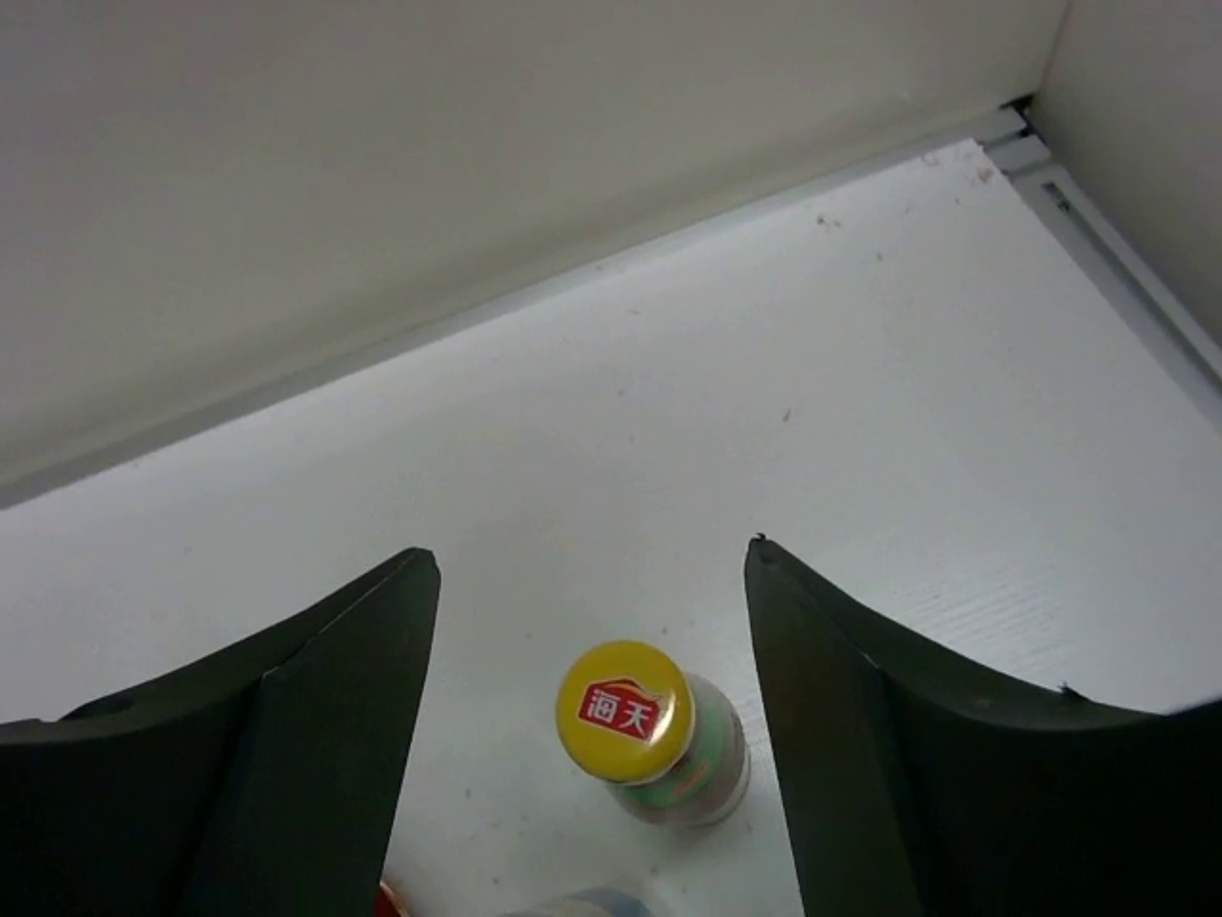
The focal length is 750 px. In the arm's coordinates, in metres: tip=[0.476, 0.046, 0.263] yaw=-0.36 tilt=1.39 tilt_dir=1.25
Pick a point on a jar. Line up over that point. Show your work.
Jar: pixel (646, 726)
Spot straight below the gripper: (633, 629)
Offset right in the picture: about 0.002 m
Offset up in the picture: about -0.024 m
Picture right, in the arm's axes = (cos(yaw), sin(yaw)) = (cos(-0.36), sin(-0.36)) = (0.936, -0.352)
Picture up, in the arm's axes = (-sin(yaw), cos(yaw)) = (0.352, 0.936)
Move = offset right * picture right + offset up * picture up = 0.002 * (0.936, -0.352) + (-0.024) * (0.352, 0.936) = (-0.007, -0.023) m
Goal = tip + move = (0.476, 0.046) + (-0.007, -0.023) = (0.469, 0.023) m
Length of the move = sqrt((-0.007)^2 + (-0.023)^2) = 0.024 m
Lined up already (within 0.02 m)? 0.024 >= 0.02, so no
